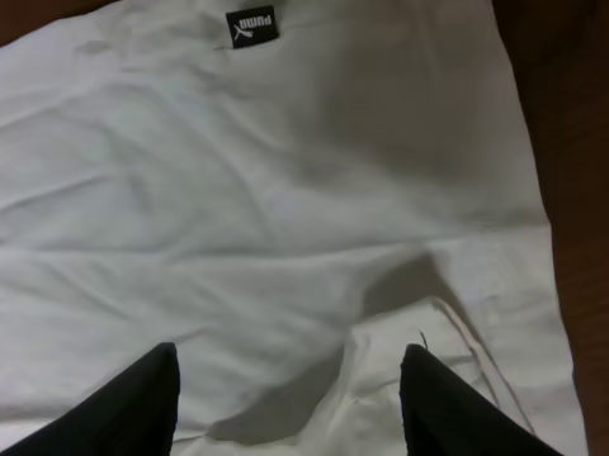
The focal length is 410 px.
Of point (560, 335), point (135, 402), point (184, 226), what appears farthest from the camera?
point (184, 226)

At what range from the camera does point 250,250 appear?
0.542ft

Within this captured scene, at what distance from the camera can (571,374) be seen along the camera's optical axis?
0.483 ft

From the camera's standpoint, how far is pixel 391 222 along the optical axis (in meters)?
0.152

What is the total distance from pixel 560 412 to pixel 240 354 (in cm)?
12.2

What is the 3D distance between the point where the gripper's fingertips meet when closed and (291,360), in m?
0.077

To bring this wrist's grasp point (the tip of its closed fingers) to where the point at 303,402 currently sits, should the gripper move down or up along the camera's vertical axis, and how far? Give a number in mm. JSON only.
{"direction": "down", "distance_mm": 38}

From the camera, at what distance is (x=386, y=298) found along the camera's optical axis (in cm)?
15.7

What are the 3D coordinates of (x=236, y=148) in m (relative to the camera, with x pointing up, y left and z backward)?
(0.031, 0.027, -0.160)

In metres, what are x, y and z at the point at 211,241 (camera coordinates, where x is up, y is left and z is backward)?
(-0.005, 0.038, -0.168)

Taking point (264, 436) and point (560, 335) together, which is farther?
point (264, 436)

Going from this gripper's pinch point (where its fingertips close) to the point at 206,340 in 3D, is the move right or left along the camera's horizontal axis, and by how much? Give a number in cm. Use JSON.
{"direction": "left", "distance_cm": 3.9}

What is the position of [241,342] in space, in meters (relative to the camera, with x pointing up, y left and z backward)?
(-0.048, 0.027, -0.173)

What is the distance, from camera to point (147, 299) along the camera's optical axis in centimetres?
17.9

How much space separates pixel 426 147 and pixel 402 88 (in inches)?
0.88

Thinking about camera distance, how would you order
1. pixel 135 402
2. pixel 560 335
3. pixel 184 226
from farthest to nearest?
pixel 184 226 > pixel 560 335 > pixel 135 402

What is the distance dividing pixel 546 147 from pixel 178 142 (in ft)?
0.440

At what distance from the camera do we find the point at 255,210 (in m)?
0.162

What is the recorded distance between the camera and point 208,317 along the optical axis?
174 mm

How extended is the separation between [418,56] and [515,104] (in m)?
0.036

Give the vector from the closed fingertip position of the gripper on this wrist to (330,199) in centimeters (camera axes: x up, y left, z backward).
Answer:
(4.5, -1.3, -6.1)

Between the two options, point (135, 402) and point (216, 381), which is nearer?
point (135, 402)

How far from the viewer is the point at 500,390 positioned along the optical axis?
152 millimetres

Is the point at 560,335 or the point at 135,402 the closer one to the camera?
the point at 135,402

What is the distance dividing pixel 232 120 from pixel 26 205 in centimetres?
10.9

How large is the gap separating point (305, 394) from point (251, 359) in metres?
0.026

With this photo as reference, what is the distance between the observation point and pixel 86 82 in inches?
6.63
